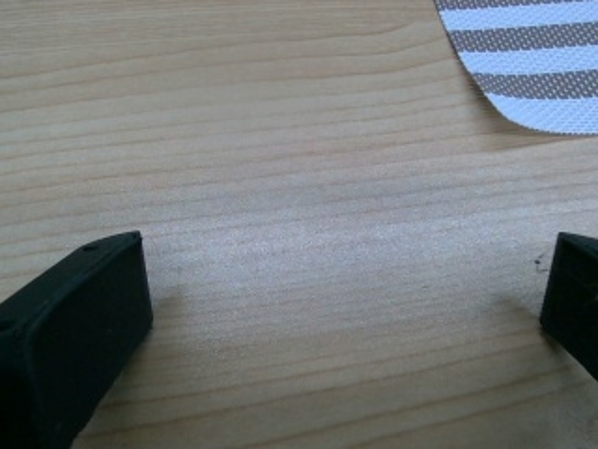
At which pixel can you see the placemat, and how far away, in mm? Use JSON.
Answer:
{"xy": [582, 64], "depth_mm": 132}

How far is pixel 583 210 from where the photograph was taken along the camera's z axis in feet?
0.357

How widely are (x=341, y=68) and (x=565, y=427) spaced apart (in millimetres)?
115

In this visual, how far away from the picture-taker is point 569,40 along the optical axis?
5.38 inches

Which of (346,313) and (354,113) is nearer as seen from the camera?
(346,313)

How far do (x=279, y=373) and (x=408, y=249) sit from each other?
4.4 centimetres

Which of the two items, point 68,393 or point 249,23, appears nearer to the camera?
point 68,393

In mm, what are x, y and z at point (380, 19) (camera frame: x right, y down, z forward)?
(29, -73, 143)

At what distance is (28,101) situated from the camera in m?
0.129

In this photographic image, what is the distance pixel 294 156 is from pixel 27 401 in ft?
0.276

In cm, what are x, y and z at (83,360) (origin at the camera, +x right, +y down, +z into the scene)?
(-3.5, 2.2, 6.5)

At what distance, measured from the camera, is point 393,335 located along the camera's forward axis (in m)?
0.095

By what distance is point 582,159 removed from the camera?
0.380 ft

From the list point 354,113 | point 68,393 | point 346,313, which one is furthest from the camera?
point 354,113

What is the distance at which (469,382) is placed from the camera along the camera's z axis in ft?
0.295

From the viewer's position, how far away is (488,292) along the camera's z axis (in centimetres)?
9.9

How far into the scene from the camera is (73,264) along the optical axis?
0.070 meters

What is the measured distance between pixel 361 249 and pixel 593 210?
0.065m
